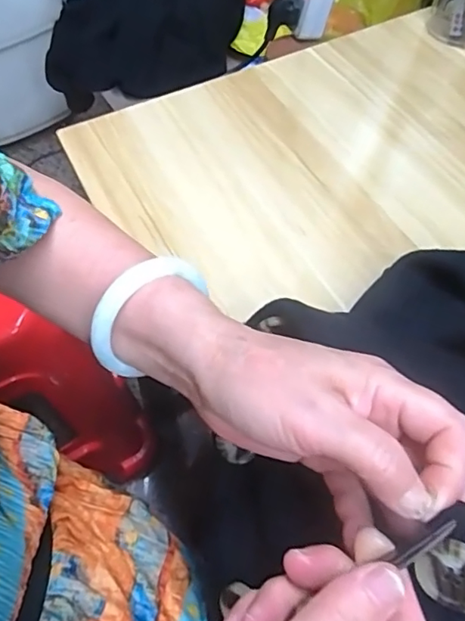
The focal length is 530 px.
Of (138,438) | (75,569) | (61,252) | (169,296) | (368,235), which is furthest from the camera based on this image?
(138,438)

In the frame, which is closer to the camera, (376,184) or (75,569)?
(75,569)

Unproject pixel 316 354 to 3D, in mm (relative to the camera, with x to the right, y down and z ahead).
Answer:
(34, 17, 227)

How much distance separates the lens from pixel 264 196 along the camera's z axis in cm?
48.1

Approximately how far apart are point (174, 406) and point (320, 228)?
2.335 feet

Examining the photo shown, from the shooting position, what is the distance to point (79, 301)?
288 millimetres

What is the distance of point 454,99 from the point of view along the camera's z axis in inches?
21.82

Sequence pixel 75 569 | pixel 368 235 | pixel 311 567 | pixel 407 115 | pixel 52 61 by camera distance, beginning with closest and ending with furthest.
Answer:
pixel 311 567
pixel 75 569
pixel 368 235
pixel 407 115
pixel 52 61

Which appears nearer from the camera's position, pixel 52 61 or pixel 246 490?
pixel 52 61

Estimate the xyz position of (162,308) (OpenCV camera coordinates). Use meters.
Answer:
(-0.034, -0.002, 0.257)

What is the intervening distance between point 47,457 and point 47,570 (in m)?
0.071

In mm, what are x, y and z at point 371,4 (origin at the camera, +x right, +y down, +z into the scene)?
(188, -415, 692)

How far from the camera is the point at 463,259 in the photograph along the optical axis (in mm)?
382

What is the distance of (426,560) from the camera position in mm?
214

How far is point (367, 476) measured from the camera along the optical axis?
0.680 ft

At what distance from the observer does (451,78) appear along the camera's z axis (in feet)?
1.874

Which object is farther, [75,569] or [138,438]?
[138,438]

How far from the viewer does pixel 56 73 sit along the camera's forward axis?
0.914 metres

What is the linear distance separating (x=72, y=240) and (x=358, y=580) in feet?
0.686

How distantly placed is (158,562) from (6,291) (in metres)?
0.265

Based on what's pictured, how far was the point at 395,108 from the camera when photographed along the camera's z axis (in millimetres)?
544

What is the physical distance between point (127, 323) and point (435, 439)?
0.148 m

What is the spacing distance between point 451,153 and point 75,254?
0.397 meters
